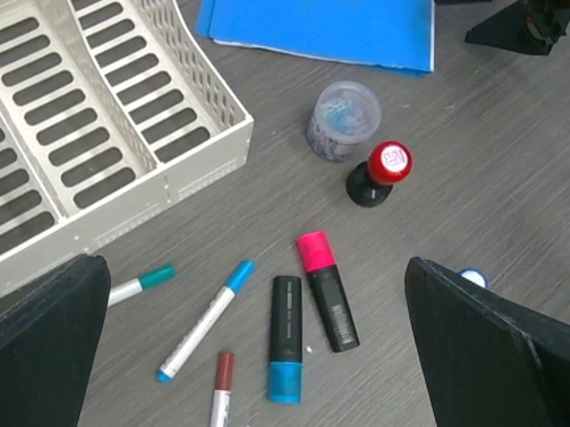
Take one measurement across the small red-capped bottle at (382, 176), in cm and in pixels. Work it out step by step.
Actual span ≈ 3.1 cm
Edge pixels: (367, 161), (392, 186)
Span in the image = √((392 − 367)² + (186 − 161)²) = 35 px
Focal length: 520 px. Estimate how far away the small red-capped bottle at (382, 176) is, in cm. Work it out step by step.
Depth = focal length × actual span ÷ span in the image = 520 × 3.1 ÷ 35 = 46.1 cm
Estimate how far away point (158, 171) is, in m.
0.384
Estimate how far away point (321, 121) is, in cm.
46.5
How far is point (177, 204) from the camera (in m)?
0.471
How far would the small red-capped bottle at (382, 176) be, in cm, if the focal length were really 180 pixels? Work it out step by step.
Depth = focal length × actual span ÷ span in the image = 180 × 3.1 ÷ 35 = 15.9 cm
